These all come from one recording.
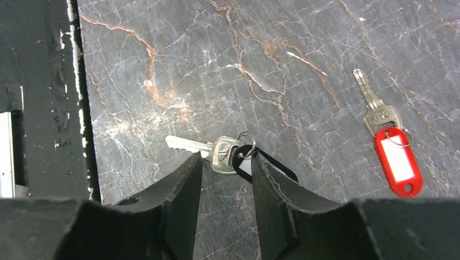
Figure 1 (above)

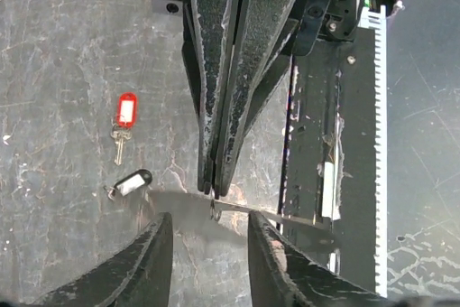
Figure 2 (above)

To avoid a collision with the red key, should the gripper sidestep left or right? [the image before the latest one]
left
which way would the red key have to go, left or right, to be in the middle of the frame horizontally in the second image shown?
right
